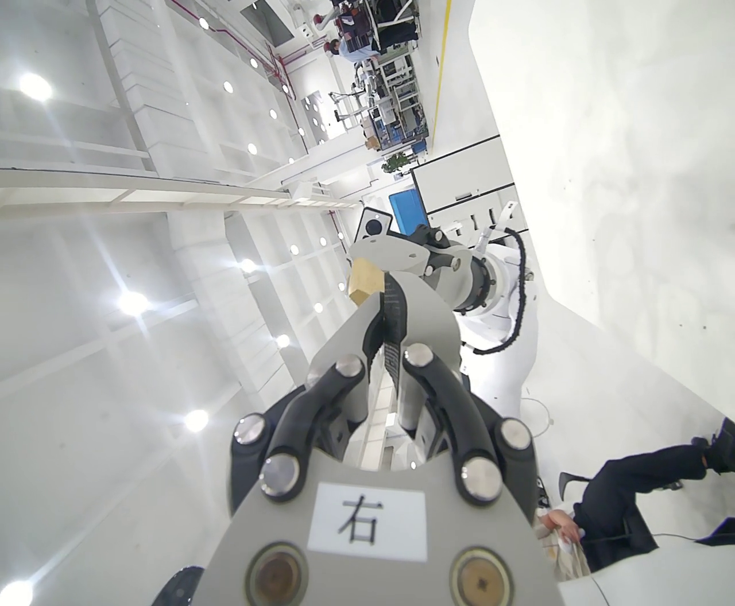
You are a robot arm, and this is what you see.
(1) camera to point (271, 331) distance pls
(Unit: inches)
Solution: 180.2 in.
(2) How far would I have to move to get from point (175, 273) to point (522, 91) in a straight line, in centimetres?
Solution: 399.4 cm.
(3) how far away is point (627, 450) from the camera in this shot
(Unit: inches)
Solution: 76.4 in.
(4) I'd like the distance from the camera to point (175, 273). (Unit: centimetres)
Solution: 335.3 cm.
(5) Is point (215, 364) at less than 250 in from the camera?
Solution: Yep.
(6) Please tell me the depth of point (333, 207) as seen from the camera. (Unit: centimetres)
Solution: 694.7 cm.
